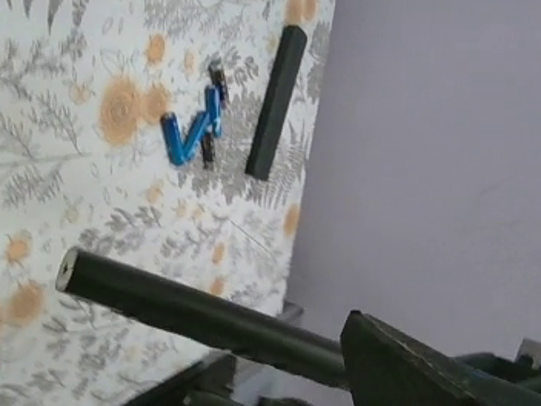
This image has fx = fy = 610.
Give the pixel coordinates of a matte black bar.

(274, 100)

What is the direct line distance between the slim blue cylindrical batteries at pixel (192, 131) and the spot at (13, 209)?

18.6 centimeters

